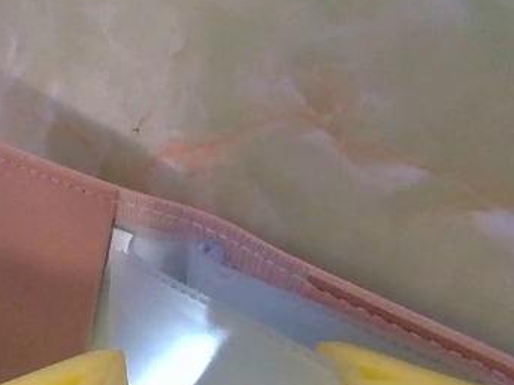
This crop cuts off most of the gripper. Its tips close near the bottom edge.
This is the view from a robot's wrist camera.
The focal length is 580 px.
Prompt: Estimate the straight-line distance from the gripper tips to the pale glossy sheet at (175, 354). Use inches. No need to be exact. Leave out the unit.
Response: 1

